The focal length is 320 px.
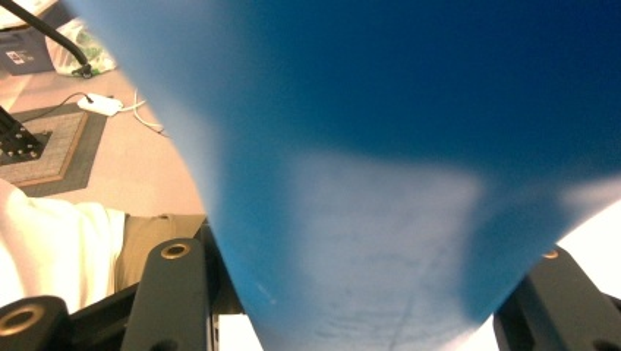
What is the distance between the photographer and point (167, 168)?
4.018 feet

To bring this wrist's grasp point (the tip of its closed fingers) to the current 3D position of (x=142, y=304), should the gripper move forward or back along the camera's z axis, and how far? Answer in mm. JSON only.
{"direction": "back", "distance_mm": 52}

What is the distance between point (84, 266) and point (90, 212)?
81 mm

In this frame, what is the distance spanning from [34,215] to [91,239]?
0.231 feet

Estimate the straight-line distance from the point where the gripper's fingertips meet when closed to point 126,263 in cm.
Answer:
36.9

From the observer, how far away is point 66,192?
1.172 metres

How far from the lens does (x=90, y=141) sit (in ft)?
4.411

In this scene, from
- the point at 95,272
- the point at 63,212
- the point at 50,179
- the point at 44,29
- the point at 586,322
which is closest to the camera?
the point at 586,322

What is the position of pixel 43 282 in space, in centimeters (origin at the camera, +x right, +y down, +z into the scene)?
(-26.9, 10.9, 31.9)

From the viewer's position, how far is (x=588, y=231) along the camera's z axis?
0.280m

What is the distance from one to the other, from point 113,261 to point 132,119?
124.6 centimetres

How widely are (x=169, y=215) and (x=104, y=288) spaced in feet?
0.391

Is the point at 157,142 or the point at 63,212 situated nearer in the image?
the point at 63,212

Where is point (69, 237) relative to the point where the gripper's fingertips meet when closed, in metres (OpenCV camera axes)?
(-0.283, 0.065, 0.247)

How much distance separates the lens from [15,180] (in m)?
1.187

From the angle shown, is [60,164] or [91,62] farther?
[91,62]

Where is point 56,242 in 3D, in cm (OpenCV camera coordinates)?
(-28.2, 7.5, 35.1)

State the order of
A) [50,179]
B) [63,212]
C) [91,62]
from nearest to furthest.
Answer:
[63,212] → [50,179] → [91,62]

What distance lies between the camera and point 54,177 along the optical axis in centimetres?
121.0

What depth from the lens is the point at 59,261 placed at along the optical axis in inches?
13.32

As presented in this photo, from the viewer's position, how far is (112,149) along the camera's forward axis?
1.307 m

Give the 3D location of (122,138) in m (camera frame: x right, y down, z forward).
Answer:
(-0.803, -0.157, 1.351)

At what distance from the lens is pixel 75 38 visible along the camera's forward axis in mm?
1647

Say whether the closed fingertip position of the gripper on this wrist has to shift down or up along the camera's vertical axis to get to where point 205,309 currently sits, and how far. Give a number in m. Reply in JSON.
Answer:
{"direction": "down", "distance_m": 0.019}

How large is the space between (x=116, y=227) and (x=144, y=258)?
5.4 centimetres

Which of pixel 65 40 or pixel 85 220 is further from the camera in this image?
pixel 65 40

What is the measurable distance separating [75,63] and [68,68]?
40mm
